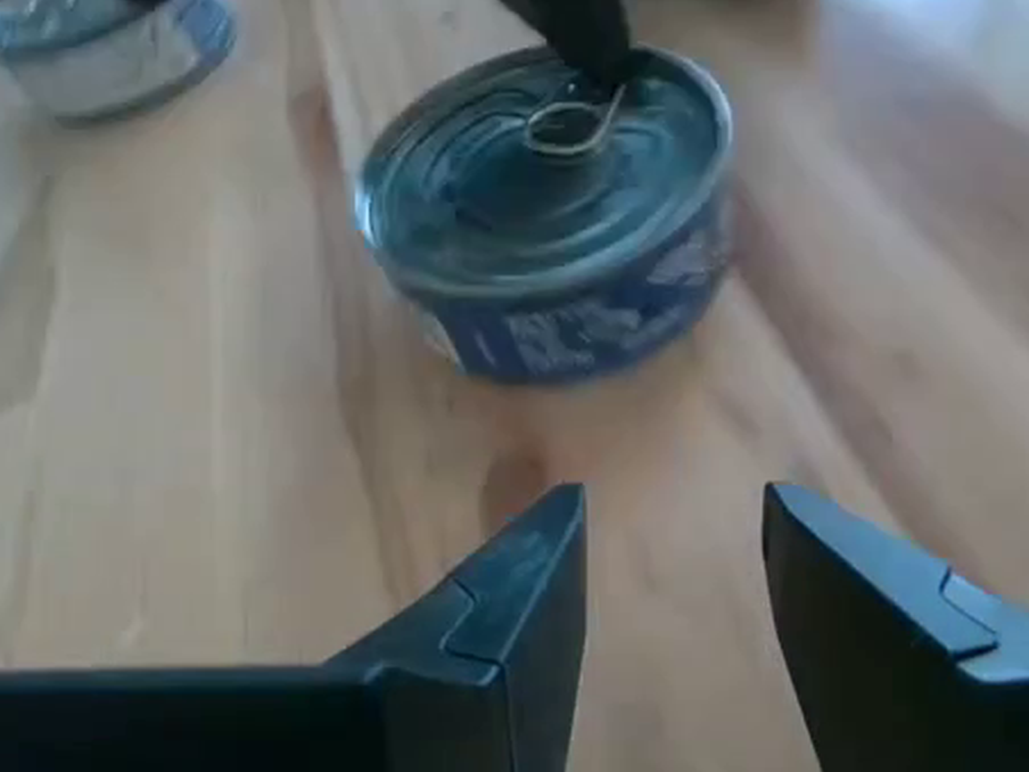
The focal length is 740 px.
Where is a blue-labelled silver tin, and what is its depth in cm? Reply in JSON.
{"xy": [547, 247], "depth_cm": 14.7}
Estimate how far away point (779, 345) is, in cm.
16.5
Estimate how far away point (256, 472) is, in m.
0.17
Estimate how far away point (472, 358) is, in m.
0.16
